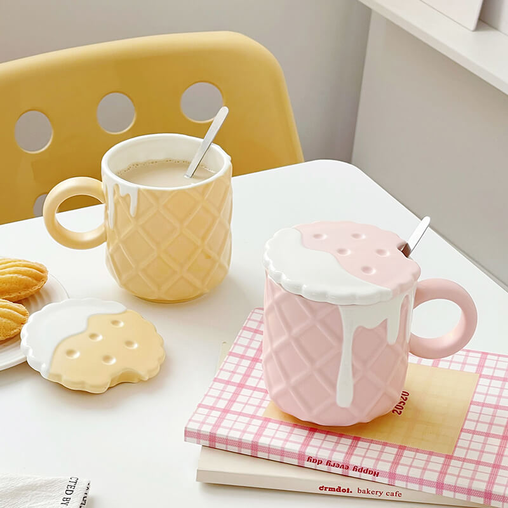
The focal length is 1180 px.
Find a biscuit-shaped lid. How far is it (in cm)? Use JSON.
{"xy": [340, 262], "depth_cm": 67.9}
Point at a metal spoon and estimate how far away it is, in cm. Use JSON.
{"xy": [207, 140], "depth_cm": 83.1}
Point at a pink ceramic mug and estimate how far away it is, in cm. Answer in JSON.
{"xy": [347, 321], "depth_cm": 66.5}
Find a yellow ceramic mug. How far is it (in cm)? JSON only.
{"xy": [156, 220], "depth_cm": 79.7}
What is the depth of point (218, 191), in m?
0.809
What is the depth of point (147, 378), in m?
0.764
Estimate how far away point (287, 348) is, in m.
0.690
